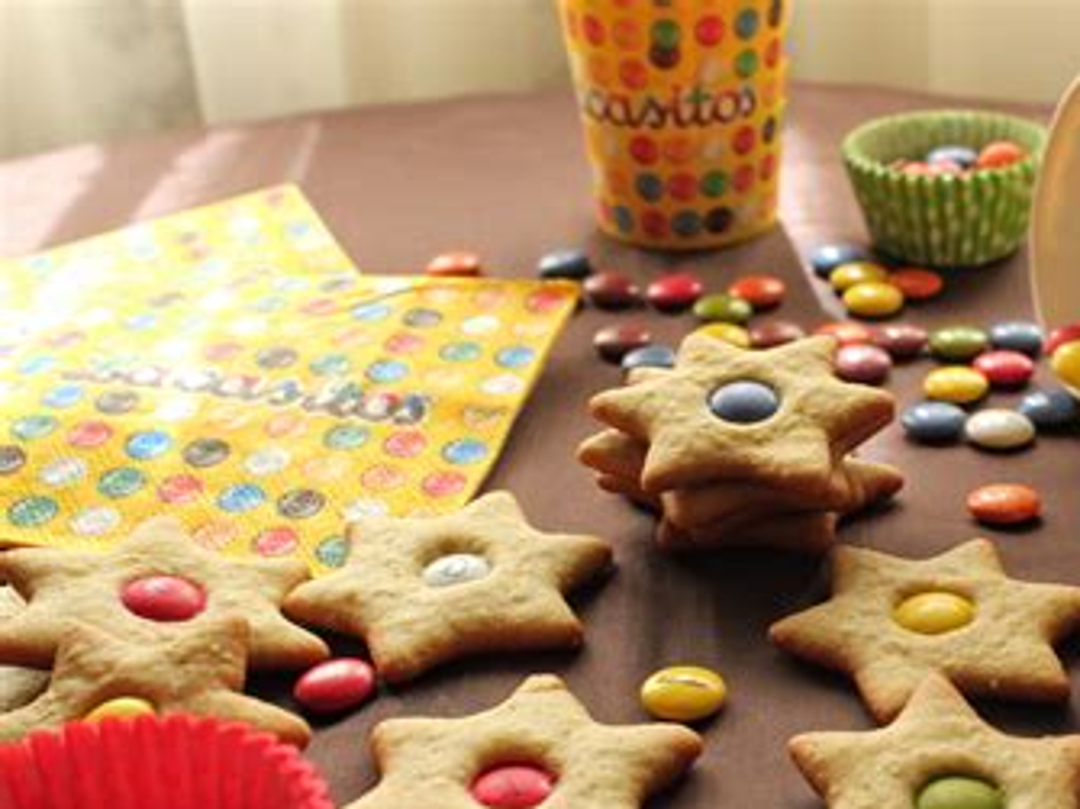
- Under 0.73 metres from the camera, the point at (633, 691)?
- Yes.
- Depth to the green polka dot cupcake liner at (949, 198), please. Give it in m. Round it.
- About 0.64 metres.
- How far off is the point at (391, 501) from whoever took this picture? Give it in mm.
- About 542 millimetres.
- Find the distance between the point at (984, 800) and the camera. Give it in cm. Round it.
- About 43 centimetres.
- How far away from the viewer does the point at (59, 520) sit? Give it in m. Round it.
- About 0.53 metres.
